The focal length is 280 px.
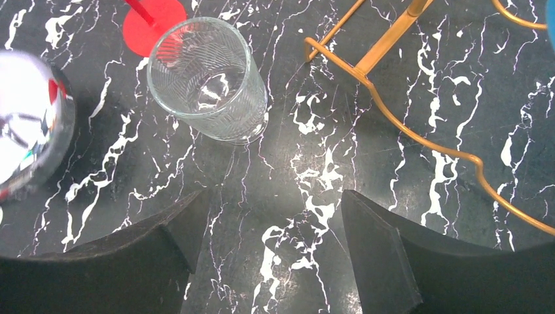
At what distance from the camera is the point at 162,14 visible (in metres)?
0.312

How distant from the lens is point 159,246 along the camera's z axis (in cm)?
9.4

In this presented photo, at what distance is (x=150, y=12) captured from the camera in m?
0.314

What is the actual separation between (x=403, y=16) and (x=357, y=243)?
20.4 cm

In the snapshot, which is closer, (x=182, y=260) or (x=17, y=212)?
(x=182, y=260)

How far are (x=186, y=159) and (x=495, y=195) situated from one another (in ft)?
0.932

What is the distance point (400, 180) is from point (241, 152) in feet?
0.502

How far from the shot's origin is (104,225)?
28.7 centimetres

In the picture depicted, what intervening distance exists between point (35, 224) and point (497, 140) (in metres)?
0.466

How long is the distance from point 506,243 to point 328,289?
0.522 ft

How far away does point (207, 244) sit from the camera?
27.3cm

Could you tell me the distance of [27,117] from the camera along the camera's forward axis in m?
0.247

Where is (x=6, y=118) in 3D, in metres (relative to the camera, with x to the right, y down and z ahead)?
(-0.240, -0.037, 0.249)

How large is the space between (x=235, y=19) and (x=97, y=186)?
0.753 feet

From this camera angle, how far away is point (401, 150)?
265 mm

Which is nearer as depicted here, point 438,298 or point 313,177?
point 438,298

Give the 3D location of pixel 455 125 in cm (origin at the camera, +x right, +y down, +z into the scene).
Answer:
(16.5, -3.2, 26.3)

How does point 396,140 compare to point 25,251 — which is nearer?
point 396,140

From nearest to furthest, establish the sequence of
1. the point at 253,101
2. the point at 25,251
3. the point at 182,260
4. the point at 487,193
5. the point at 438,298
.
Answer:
the point at 438,298
the point at 182,260
the point at 253,101
the point at 487,193
the point at 25,251

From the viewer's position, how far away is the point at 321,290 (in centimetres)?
25.5

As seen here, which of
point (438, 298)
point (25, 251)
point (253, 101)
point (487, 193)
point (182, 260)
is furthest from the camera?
point (25, 251)

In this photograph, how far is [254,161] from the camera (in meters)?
0.279

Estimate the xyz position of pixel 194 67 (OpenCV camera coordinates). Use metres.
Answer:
(-0.064, -0.071, 0.217)
